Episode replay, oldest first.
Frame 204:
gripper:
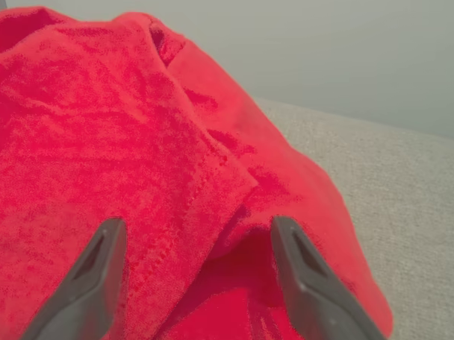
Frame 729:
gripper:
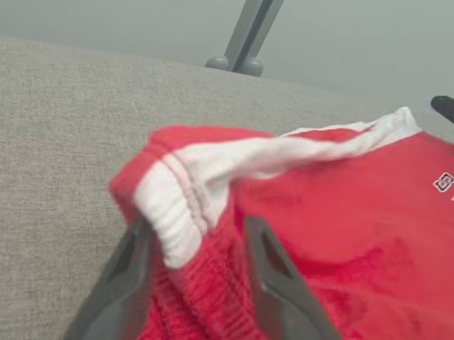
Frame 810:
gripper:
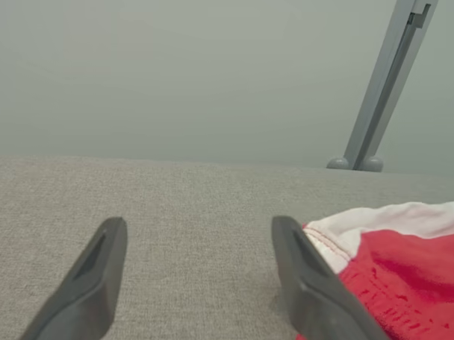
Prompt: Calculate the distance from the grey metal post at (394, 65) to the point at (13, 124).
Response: about 63.3 cm

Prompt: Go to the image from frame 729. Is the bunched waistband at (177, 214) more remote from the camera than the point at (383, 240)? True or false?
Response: false

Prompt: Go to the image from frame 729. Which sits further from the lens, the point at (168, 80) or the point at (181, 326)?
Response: the point at (168, 80)

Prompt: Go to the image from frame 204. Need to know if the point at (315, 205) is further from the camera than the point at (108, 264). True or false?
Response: true

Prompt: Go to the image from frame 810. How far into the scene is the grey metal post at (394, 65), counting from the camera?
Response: about 63.4 cm

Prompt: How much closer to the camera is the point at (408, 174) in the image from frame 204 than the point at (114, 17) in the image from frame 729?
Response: 24.0 cm

